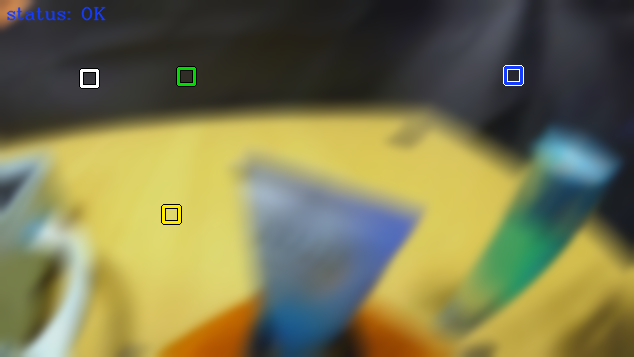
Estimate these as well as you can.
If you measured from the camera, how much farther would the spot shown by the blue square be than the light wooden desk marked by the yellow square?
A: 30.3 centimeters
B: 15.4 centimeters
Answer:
A
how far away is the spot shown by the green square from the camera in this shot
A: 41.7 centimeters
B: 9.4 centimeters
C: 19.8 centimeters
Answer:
A
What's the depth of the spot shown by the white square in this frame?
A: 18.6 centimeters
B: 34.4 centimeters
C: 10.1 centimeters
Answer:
B
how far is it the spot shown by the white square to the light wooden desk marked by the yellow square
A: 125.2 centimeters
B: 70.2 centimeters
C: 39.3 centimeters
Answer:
C
